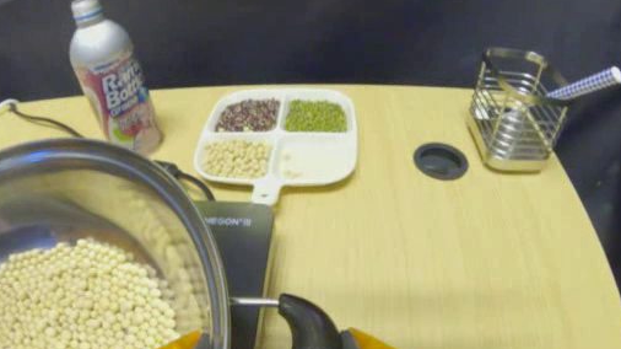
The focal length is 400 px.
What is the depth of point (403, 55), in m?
0.534
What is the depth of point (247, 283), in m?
0.234
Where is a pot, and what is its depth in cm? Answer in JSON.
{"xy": [50, 193], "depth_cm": 22.5}
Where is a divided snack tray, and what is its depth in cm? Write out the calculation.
Pixel: (312, 156)
Endpoints: (196, 146), (356, 146)
Size in the image = 356 − 196 = 160 px
Physical size ≈ 16.0 cm
Distance = focal length × physical size / size in the image = 400 × 16.0 / 160 = 40.0 cm
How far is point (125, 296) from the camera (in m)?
0.211
